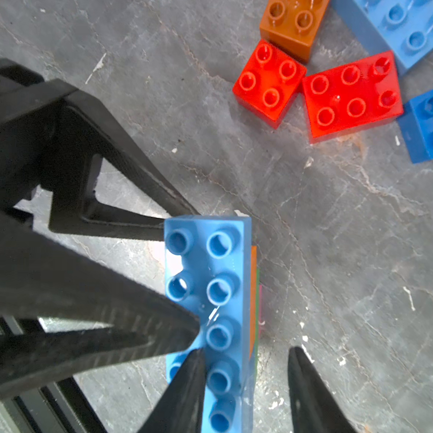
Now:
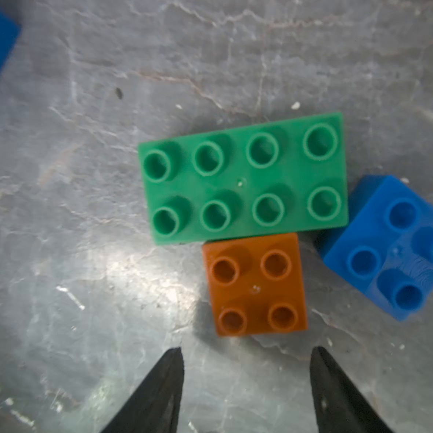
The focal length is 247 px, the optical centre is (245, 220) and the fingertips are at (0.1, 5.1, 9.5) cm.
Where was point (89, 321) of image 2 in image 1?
[412, 320]
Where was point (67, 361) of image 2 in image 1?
[374, 336]
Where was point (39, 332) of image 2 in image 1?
[366, 307]
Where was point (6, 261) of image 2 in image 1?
[376, 251]
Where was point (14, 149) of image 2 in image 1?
out of view
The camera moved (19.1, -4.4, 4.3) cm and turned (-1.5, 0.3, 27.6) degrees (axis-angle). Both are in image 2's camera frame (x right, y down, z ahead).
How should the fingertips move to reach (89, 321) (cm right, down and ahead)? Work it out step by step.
Same point in image 1: (412, 320)
Lens distortion: small
Corrected for the turn = (412, 320) rotated by (1.5, -0.3, -27.6) degrees = (435, 225)
Disparity in x = 435 - 89 = 346 px
Pixels from centre = 435 - 245 = 190 px
Depth = (focal length * move right - pixels from centre * move ahead) / disparity = (247 * 19.1 - 190 * 4.3) / 346 = (4717.7 - 817) / 346 = 3900.7 / 346 = 11.3 cm
Right of the camera ≈ -7.1 cm
Down from the camera ≈ 4.3 cm
Offset = (right, down, depth) - fingertips = (-7.1, 4.3, 11.3) - (0.1, 5.1, 9.5) = (-7.2, -0.8, 1.8) cm
Between the fingers? no
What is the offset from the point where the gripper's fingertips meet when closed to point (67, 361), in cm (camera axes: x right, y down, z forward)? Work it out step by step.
Same point in image 1: (374, 336)
Lens distortion: small
Corrected for the turn = (374, 336) rotated by (1.5, -0.3, -27.6) degrees = (408, 257)
Disparity in x = 408 - 67 = 341 px
Pixels from centre = 408 - 245 = 163 px
Depth = (focal length * move right - pixels from centre * move ahead) / disparity = (247 * 19.1 - 163 * 4.3) / 341 = (4717.7 - 700.9) / 341 = 4016.8 / 341 = 11.8 cm
Right of the camera ≈ -8.5 cm
Down from the camera ≈ 6.3 cm
Offset = (right, down, depth) - fingertips = (-8.5, 6.3, 11.8) - (0.1, 5.1, 9.5) = (-8.6, 1.2, 2.3) cm
Between the fingers? no
